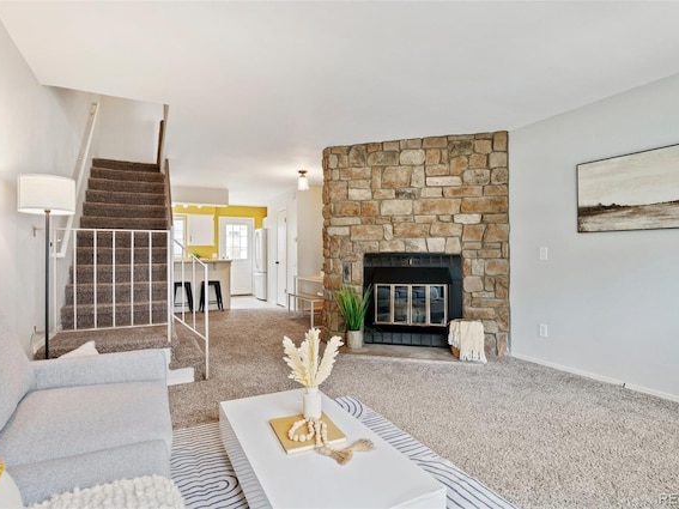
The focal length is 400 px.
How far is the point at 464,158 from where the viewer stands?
4.27 m

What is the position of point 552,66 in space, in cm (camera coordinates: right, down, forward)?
(148, -130, 272)

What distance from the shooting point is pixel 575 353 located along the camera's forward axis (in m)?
3.54

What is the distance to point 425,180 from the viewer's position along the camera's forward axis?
438 centimetres

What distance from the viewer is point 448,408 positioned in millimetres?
2723

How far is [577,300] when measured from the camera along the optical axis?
11.5 feet

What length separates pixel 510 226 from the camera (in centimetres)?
417

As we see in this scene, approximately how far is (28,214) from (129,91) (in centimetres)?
119

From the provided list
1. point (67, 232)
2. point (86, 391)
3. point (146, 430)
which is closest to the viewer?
point (146, 430)

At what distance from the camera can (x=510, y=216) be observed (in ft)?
13.7

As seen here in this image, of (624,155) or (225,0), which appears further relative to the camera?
(624,155)

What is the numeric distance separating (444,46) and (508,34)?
0.37m

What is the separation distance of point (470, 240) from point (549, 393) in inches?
69.6

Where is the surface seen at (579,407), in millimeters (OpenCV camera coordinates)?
(1656, 1058, 2714)

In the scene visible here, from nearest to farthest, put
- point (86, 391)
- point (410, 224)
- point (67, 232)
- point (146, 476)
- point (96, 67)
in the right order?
point (146, 476)
point (86, 391)
point (96, 67)
point (67, 232)
point (410, 224)

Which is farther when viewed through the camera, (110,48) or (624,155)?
(624,155)

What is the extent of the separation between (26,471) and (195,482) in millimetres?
773

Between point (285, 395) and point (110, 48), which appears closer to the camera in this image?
point (285, 395)

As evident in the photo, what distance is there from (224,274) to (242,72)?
5239 mm

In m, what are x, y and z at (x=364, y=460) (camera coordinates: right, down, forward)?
(0.09, 0.74, 1.44)

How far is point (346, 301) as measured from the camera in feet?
14.2

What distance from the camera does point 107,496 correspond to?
106 centimetres

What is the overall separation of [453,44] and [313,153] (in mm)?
2781
